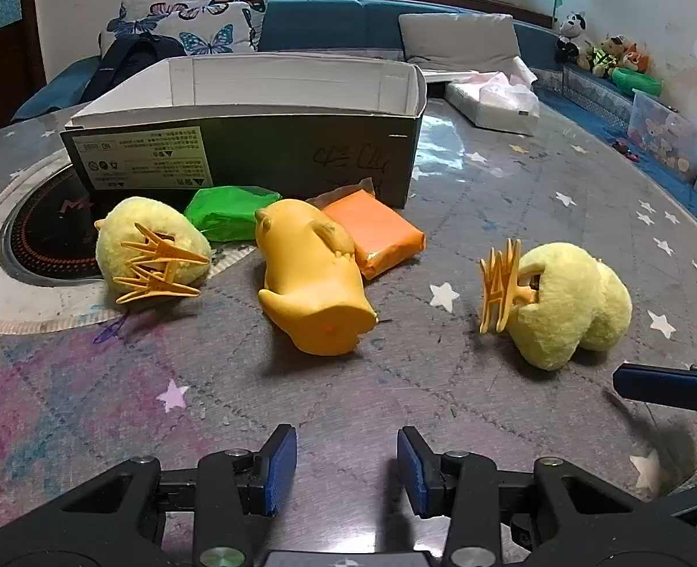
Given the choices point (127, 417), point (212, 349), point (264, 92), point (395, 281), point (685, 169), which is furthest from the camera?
point (685, 169)

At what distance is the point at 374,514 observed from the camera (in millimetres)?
149

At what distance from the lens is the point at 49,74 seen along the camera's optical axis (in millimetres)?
1425

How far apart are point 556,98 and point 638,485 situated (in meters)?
2.16

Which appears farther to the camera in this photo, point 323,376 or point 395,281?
point 395,281

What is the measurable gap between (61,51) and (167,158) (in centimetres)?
185.8

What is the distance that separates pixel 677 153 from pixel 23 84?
2.91 m

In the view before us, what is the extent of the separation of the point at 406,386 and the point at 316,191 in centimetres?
16.0

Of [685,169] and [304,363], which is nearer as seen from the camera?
[304,363]

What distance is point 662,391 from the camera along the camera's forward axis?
170 millimetres

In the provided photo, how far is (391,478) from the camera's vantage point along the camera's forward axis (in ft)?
0.53

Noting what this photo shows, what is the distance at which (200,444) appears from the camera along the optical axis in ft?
0.54

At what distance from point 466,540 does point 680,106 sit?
88.07 inches

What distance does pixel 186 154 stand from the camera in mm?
278

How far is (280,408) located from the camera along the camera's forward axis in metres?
0.18

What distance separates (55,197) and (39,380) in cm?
21.4

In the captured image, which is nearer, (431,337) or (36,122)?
(431,337)

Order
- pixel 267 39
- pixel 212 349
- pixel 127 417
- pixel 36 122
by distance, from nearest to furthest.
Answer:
1. pixel 127 417
2. pixel 212 349
3. pixel 36 122
4. pixel 267 39

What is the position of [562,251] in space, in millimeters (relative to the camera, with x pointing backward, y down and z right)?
(-204, -19, 111)

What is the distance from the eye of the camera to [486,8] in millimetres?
2007

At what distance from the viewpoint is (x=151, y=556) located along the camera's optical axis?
52 millimetres

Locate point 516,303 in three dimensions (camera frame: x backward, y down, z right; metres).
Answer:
(-0.208, 0.009, 0.086)

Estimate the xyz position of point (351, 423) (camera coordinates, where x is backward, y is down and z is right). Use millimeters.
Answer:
(-180, 60, 2)
